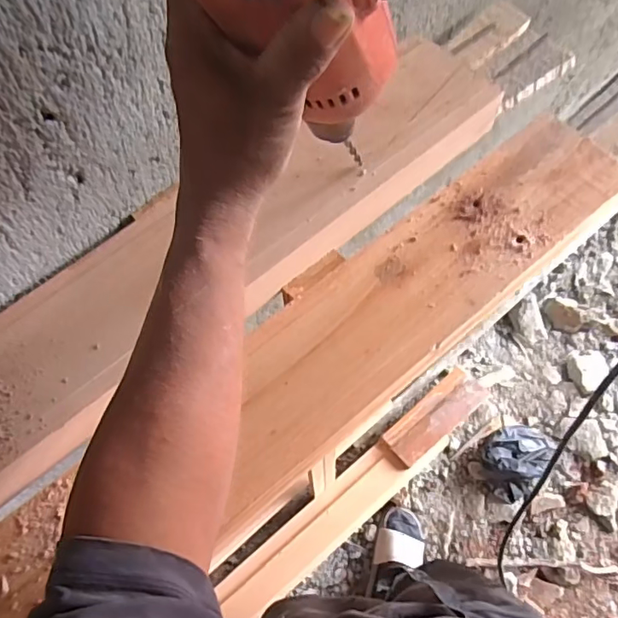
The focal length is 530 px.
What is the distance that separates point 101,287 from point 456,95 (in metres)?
0.348

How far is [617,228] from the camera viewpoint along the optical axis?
4.969 feet

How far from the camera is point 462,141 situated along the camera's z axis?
499 millimetres

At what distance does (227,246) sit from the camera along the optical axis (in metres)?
0.276

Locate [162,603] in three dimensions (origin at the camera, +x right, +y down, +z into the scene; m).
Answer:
(-0.069, 0.138, 0.230)

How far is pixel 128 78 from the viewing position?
0.348 metres

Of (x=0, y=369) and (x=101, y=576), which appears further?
(x=0, y=369)

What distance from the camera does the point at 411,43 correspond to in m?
0.533

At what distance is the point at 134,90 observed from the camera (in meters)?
0.357

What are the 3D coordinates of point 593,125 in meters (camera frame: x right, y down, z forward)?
(0.305, -0.194, 0.603)

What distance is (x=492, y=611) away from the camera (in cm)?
50.8

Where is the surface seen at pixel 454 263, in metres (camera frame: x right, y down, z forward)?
(0.123, -0.037, 0.460)

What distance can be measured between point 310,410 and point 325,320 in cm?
7.9

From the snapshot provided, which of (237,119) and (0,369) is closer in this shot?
(237,119)

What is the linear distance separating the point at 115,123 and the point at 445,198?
28.5 centimetres

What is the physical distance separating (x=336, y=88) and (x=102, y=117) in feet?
0.551

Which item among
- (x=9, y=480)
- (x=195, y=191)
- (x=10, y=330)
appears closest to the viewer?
(x=195, y=191)

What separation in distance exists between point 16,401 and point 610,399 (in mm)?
1378

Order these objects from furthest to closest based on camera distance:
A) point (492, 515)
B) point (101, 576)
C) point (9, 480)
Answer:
1. point (492, 515)
2. point (9, 480)
3. point (101, 576)

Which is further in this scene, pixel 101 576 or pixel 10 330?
pixel 10 330

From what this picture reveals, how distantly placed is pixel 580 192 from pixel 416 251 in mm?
164

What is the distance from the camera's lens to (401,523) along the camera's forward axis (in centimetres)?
118.4

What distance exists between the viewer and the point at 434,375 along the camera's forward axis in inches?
51.25
